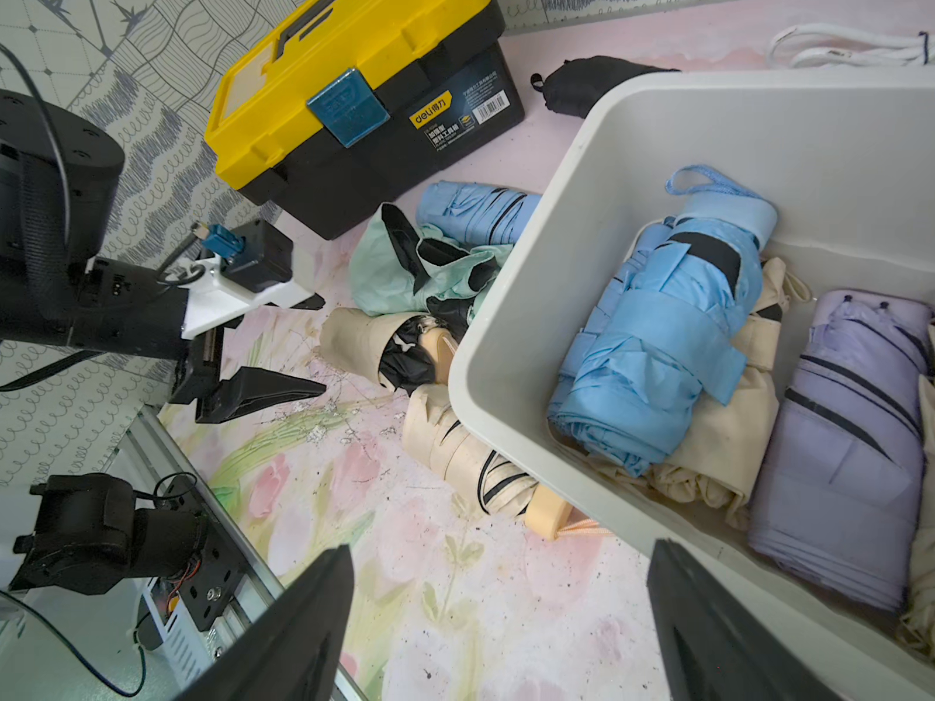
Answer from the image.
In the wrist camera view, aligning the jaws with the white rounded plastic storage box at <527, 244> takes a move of 0.6 inches to the right and 1.4 inches up.
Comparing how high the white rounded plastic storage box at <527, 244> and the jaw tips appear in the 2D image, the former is higher.
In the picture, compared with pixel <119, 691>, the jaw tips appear higher.
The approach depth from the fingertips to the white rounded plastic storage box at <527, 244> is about 6.1 inches.
